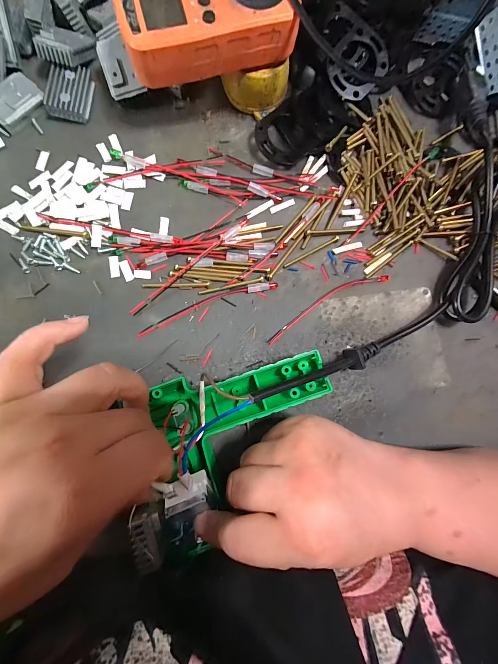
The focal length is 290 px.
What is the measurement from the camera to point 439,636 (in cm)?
14.5

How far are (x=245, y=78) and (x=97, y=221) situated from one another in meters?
0.173

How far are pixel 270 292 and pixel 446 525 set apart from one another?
0.633 feet

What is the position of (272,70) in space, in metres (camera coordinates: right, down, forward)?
(0.019, -0.217, 0.236)

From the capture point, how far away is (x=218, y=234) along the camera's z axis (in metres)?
0.251

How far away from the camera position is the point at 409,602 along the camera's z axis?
0.153m

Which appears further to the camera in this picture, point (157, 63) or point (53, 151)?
point (53, 151)

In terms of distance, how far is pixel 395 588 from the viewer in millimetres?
159

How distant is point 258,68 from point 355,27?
11.1cm

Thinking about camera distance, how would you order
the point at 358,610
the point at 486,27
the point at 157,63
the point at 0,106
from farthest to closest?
the point at 486,27 > the point at 0,106 > the point at 157,63 > the point at 358,610

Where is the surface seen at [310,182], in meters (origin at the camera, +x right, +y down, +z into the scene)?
(0.056, -0.137, 0.262)

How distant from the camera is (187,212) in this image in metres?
0.255

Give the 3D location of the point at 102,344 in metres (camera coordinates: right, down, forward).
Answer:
(-0.119, 0.010, 0.233)

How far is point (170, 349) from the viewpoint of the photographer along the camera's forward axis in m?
0.237

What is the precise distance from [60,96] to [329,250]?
0.269 metres

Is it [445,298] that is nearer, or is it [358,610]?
[358,610]

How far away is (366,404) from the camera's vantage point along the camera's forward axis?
0.770 feet

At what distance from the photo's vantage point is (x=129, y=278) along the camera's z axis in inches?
9.50

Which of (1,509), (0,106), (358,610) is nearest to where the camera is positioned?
(1,509)

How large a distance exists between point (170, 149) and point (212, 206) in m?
0.067

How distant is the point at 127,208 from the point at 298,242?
0.507ft

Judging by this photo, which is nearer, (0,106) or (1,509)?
(1,509)

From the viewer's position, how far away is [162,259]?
24.5 cm
